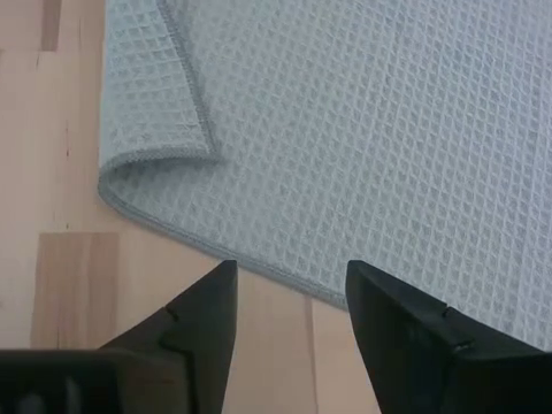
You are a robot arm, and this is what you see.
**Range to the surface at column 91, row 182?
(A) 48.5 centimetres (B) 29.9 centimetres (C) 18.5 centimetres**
(C) 18.5 centimetres

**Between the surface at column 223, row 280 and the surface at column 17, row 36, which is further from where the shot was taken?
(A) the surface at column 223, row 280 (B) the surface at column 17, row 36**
(B) the surface at column 17, row 36

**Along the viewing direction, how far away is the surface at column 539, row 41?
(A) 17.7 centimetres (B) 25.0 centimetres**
(B) 25.0 centimetres

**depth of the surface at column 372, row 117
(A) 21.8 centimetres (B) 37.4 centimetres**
(A) 21.8 centimetres

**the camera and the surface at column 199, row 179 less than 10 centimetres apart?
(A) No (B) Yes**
(A) No

